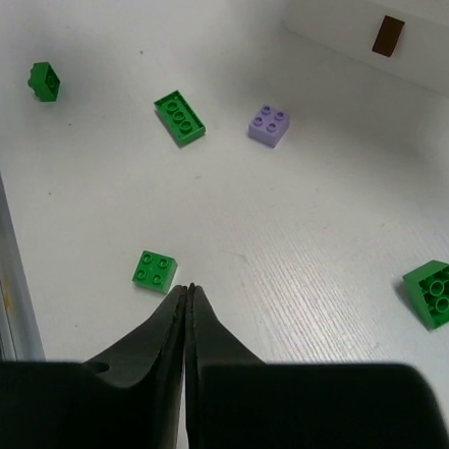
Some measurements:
Q1. If the small green brick located at column 432, row 287 were picked up and set down at the light purple brick located at column 269, row 124, which way would it have moved across the image: left or right?
A1. left

Q2. In image coordinates, must the chunkier dark green brick located at column 176, row 112 move up or down to reach the small green brick located at column 432, row 287?
A2. down

Q3. Does the chunkier dark green brick located at column 176, row 112 span more than 0.07 m in width?
A3. no

Q4. Regarding the picture, is the small green brick located at column 432, row 287 down or up from the light purple brick located at column 269, row 124?
A4. down

Q5. Taking the light purple brick located at column 269, row 124 as the fixed target, in which direction, right or left, must the chunkier dark green brick located at column 176, row 112 travel within the frame?
A5. right

Q6. Does the light purple brick located at column 269, row 124 come in narrower than 0.09 m?
A6. yes

